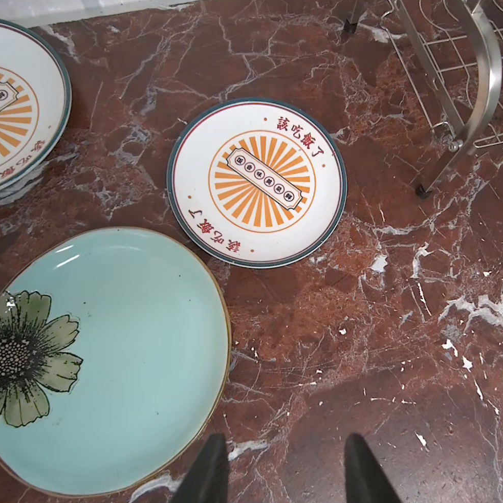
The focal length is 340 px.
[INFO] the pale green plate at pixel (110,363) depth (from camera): 0.293m
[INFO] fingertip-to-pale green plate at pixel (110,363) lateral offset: Left 0.154m
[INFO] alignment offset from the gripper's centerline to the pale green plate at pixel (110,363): Left 0.154m and down 0.119m
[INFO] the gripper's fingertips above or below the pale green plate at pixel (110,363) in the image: Below
